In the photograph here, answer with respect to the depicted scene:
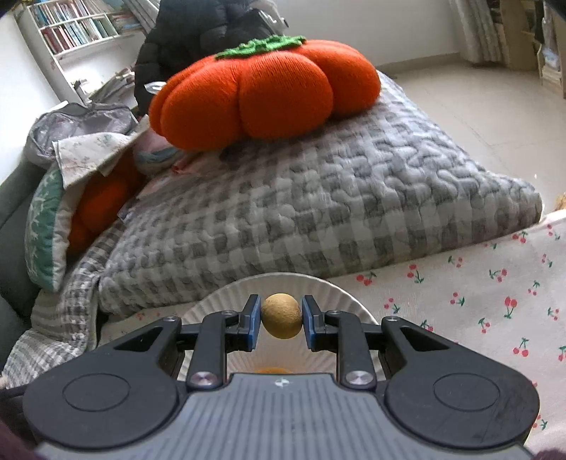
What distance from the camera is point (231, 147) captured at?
0.383 meters

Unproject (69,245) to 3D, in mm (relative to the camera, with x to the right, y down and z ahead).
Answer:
(-458, 11, 433)

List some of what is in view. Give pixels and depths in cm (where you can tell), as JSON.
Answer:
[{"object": "similar tan round fruit", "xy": [281, 316], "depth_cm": 12.4}, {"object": "orange pumpkin cushion", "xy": [265, 88], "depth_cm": 25.7}, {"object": "grey checked quilt", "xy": [318, 212], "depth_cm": 22.9}, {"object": "orange fruit", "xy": [272, 371]}]

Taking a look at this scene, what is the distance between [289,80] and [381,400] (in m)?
0.294

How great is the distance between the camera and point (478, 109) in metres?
0.918

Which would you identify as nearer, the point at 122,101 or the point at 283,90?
the point at 283,90

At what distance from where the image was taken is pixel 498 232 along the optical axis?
17.6cm

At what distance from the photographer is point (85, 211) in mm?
454

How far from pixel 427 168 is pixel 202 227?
0.778ft

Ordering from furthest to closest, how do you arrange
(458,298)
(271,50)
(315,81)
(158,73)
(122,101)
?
(122,101), (158,73), (271,50), (315,81), (458,298)

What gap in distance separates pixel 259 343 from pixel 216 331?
5.23 inches

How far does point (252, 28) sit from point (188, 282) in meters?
0.824

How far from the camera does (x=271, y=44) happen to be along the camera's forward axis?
1.007ft

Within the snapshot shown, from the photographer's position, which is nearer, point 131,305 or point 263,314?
point 263,314

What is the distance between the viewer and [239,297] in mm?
224

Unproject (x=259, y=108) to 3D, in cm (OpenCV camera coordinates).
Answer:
(-2.4, -14.8, 26.8)

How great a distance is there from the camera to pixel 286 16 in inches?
57.02

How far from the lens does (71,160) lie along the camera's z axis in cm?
40.8
